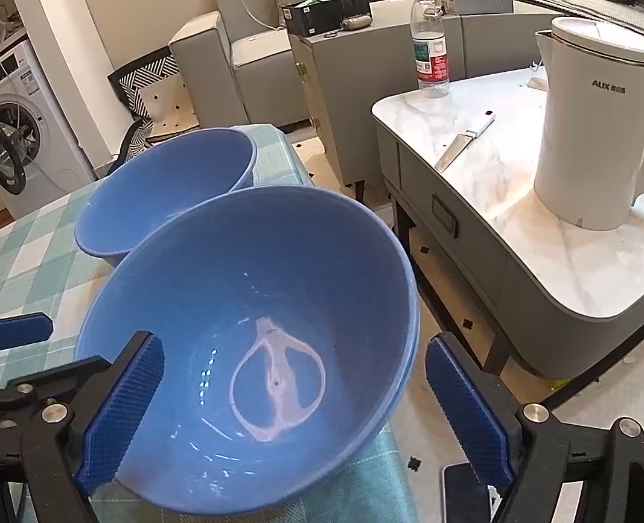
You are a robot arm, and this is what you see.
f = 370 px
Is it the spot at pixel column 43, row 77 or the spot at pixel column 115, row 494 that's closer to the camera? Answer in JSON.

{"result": "spot at pixel column 115, row 494"}

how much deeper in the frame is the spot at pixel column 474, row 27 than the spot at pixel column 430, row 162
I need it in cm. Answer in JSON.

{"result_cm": 16.3}

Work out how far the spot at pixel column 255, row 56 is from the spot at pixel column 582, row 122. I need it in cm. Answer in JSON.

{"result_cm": 117.0}

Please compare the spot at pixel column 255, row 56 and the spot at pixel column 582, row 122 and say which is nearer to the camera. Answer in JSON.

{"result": "spot at pixel column 582, row 122"}

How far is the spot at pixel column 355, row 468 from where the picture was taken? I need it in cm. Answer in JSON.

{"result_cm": 17.5}

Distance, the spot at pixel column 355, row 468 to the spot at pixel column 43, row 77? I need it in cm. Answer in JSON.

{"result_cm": 174.8}

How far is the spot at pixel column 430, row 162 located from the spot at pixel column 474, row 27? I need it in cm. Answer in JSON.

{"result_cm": 45.7}

